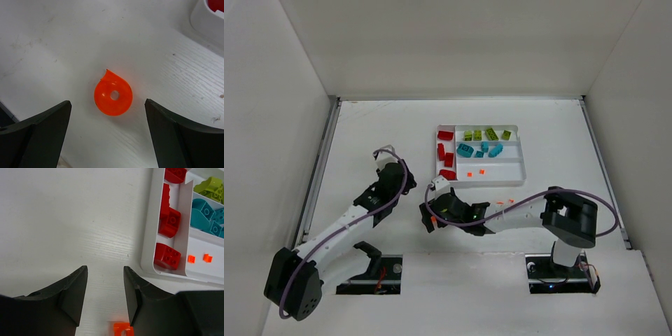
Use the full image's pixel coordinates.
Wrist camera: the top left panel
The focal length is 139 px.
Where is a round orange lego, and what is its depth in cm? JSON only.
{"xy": [113, 97], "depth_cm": 17.9}
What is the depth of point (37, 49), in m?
0.214
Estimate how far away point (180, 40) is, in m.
0.163
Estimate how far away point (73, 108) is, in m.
0.199
